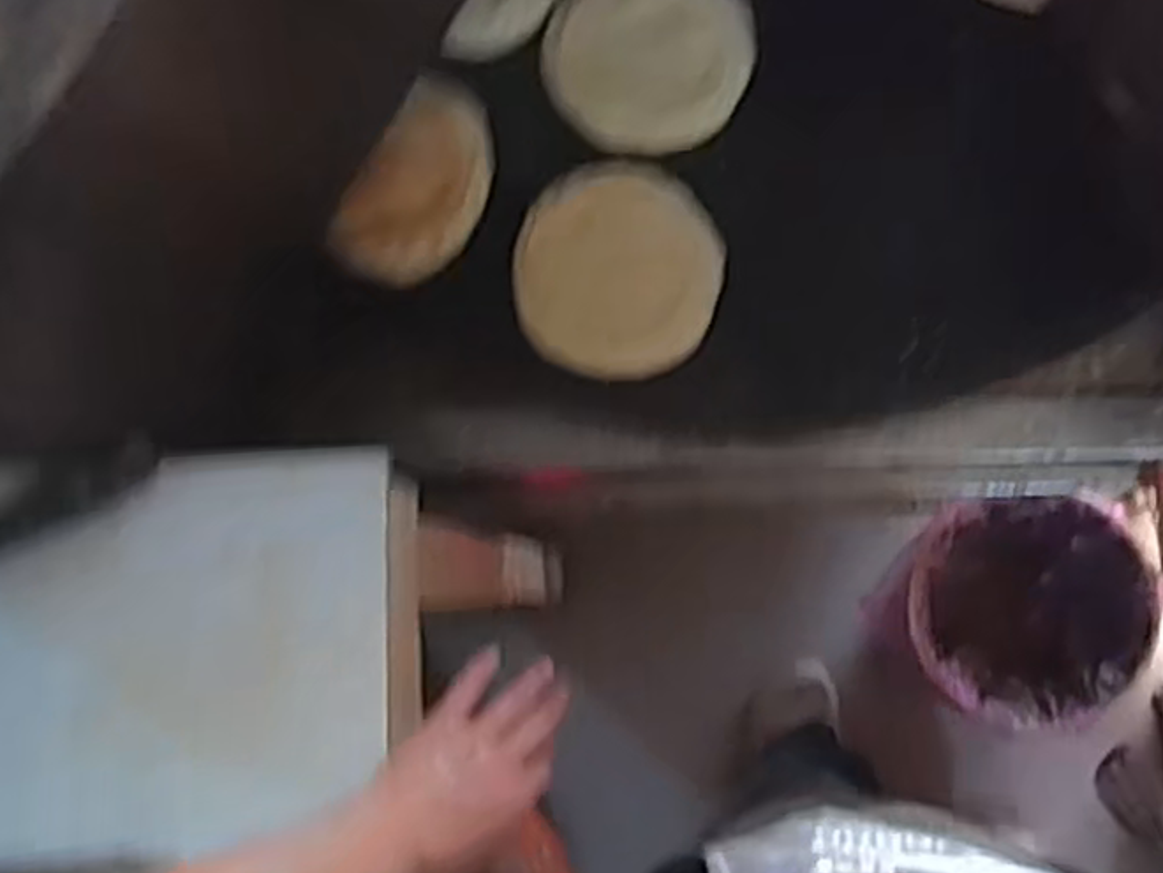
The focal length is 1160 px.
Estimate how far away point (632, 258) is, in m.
0.738
